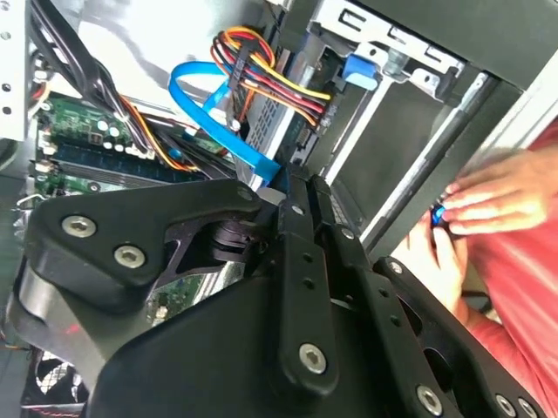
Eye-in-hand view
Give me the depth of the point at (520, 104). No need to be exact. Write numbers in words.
Four hundred five millimetres
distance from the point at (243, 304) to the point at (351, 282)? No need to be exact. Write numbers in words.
Thirty-seven millimetres
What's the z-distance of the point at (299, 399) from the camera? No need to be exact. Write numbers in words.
Fifty-nine millimetres
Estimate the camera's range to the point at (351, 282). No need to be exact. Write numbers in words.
One hundred millimetres
